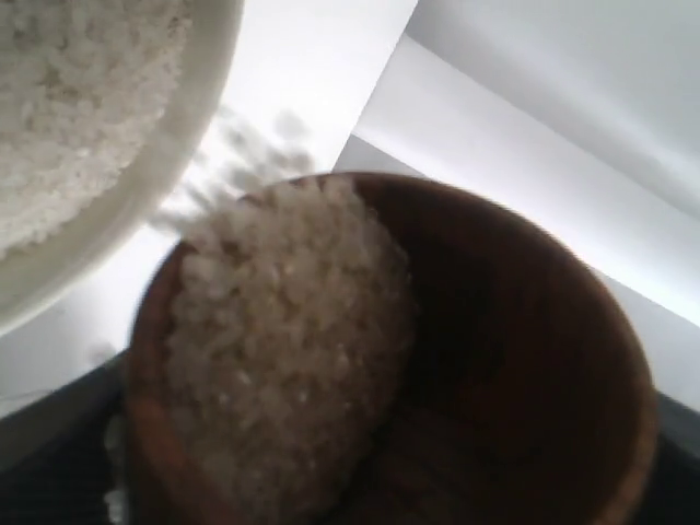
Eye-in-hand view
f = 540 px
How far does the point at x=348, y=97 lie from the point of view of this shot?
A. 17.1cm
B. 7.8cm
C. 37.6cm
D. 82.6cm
C.
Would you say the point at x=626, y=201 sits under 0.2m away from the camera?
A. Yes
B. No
B.
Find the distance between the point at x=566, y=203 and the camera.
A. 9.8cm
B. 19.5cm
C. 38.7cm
C.
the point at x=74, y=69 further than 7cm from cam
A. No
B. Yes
B.
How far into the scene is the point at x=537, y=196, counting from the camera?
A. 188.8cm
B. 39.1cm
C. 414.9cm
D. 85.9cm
B.
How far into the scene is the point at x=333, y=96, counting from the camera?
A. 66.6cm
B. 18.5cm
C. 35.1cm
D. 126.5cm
C.
